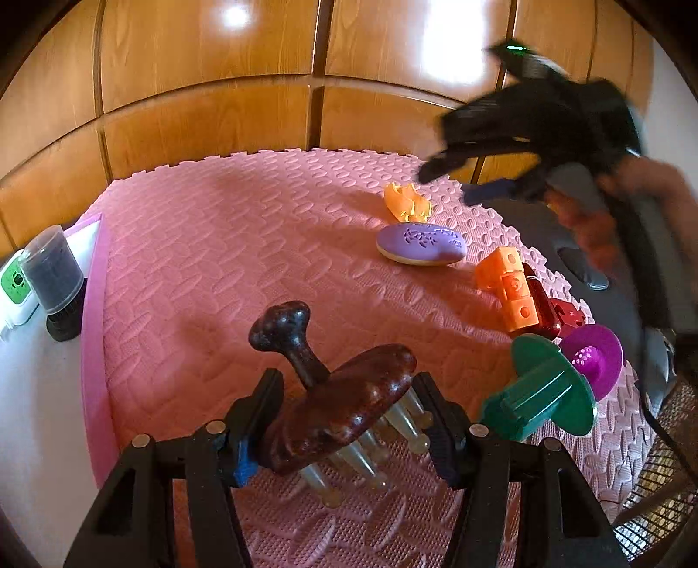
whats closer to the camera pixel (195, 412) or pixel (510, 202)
pixel (195, 412)
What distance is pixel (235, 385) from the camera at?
0.120 metres
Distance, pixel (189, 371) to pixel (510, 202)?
0.605 metres
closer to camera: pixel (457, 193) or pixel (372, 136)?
pixel (457, 193)
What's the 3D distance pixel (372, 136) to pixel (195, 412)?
0.488 metres
